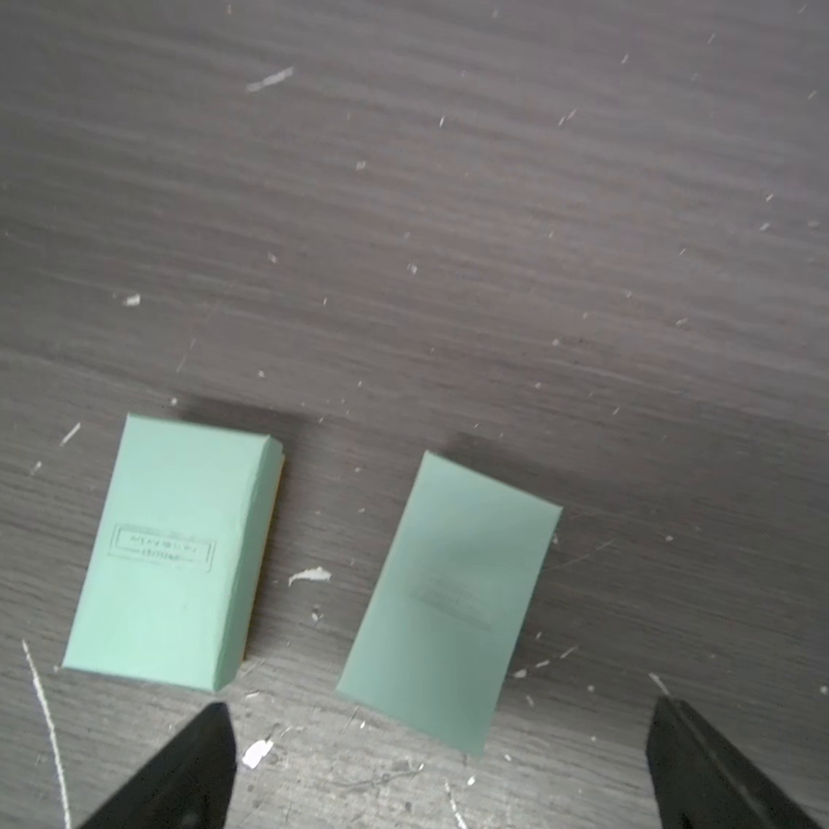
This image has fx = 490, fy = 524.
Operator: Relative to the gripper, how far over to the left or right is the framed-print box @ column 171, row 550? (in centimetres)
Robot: left 9.6 centimetres
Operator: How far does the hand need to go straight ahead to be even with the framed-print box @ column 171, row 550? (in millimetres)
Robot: 68 millimetres
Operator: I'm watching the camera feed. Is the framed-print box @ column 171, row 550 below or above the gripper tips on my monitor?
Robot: above
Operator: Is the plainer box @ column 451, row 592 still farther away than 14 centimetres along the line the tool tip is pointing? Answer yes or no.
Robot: no
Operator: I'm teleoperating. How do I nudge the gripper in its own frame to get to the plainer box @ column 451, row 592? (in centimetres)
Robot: left 0.3 centimetres / down 2.2 centimetres / forward 5.8 centimetres
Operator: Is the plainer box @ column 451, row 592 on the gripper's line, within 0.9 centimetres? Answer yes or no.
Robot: no
